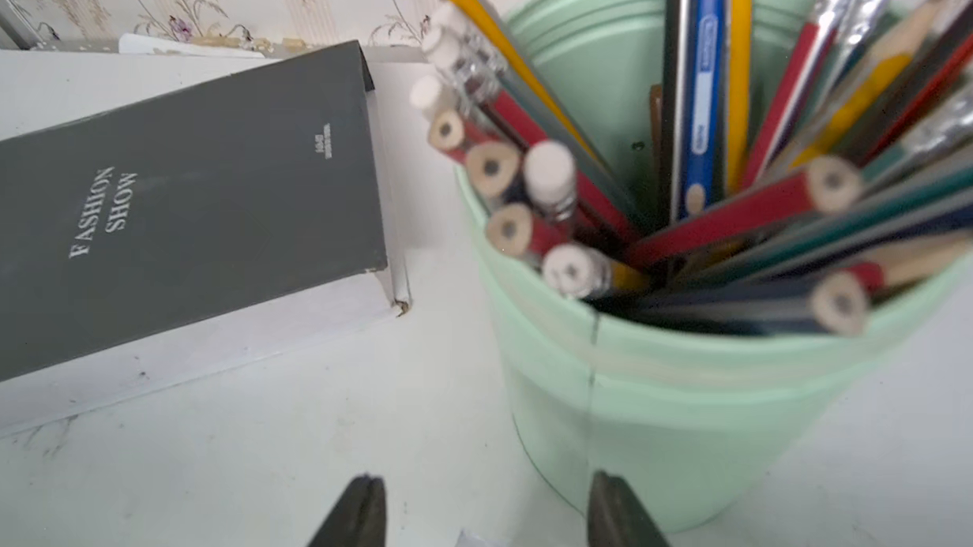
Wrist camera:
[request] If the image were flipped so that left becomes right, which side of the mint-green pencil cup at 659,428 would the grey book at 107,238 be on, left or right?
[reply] right
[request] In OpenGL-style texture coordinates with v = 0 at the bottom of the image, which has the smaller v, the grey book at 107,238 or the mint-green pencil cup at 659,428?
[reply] the mint-green pencil cup
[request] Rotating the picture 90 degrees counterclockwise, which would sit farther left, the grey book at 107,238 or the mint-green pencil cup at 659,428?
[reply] the grey book
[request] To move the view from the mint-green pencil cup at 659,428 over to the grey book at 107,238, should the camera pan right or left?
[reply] left
